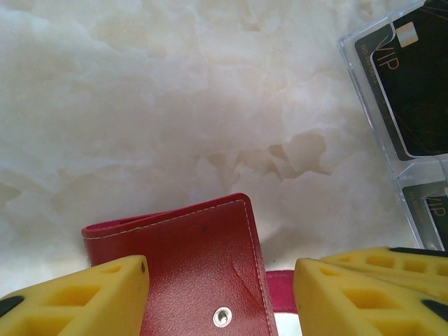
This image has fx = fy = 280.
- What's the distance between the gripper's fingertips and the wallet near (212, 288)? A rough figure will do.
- approx 3 cm
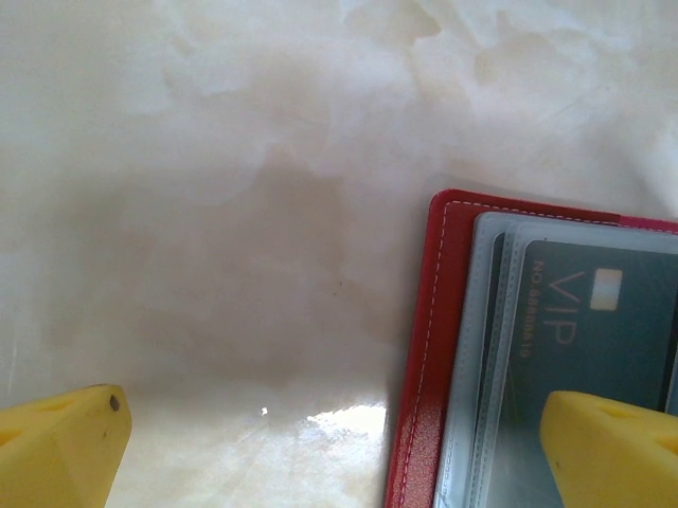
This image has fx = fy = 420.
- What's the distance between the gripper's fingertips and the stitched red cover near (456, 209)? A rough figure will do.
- approx 6 cm
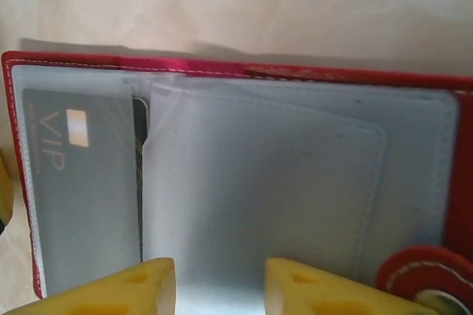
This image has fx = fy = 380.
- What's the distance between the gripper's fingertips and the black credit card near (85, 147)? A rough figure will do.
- approx 6 cm
